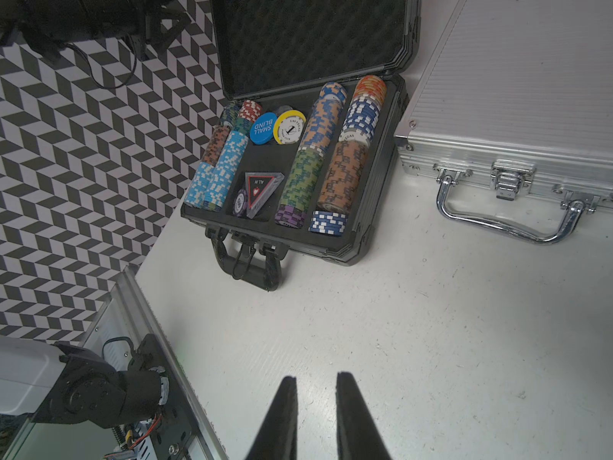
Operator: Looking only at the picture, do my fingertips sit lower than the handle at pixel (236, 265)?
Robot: Yes.
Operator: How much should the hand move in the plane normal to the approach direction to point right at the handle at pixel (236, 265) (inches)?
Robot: Move 3.0 in to the left and 3.9 in down.
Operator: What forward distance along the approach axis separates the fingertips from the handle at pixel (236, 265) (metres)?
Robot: Close to 0.227 m.
